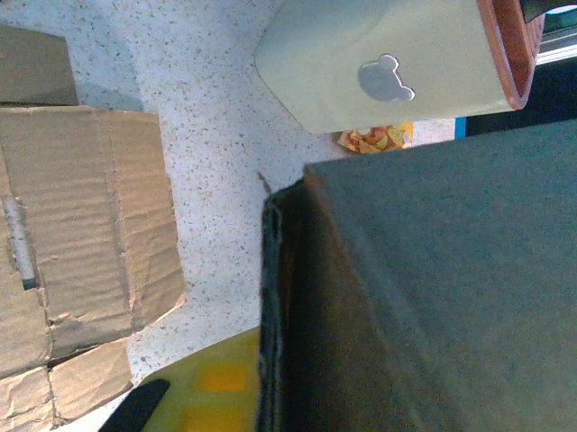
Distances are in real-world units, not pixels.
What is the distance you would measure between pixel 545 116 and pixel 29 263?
0.792 m

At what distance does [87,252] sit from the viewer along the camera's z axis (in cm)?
24.1

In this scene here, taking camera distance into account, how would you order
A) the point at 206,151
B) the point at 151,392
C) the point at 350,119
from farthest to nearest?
the point at 350,119 → the point at 206,151 → the point at 151,392

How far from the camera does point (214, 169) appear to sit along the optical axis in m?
0.309

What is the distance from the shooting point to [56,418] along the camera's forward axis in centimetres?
23.1

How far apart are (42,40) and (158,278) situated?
176 mm

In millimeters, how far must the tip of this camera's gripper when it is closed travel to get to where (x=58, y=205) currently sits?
207

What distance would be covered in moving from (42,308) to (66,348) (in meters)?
0.033

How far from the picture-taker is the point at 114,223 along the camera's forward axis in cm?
25.2

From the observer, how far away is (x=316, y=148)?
0.402 metres

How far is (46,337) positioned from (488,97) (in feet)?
1.126

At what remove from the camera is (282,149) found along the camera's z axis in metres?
0.365

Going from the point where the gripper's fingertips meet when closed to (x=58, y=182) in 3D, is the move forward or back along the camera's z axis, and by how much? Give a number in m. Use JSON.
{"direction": "forward", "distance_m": 0.133}

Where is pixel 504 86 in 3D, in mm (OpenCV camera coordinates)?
(146, -87, 235)

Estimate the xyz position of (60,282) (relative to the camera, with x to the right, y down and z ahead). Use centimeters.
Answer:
(-15.1, 4.4, 23.0)

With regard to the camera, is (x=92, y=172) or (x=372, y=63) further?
(x=372, y=63)

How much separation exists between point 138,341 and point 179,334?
3.5 centimetres

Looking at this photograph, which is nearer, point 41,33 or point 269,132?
point 41,33

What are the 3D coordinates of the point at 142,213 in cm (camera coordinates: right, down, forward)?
(-11.0, -0.1, 26.4)

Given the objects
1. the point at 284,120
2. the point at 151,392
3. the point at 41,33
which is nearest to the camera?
the point at 151,392

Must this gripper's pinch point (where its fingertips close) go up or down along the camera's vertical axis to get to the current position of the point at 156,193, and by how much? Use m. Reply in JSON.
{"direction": "up", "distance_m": 0.052}

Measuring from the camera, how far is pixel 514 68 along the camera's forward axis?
0.265 metres

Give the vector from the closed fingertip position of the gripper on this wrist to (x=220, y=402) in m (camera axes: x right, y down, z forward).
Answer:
(-0.013, -0.003, -0.035)

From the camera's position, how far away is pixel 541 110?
2.114ft

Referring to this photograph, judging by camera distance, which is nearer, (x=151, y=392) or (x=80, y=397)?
(x=151, y=392)

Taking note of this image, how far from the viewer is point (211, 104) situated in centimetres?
30.4

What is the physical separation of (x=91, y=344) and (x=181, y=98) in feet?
0.647
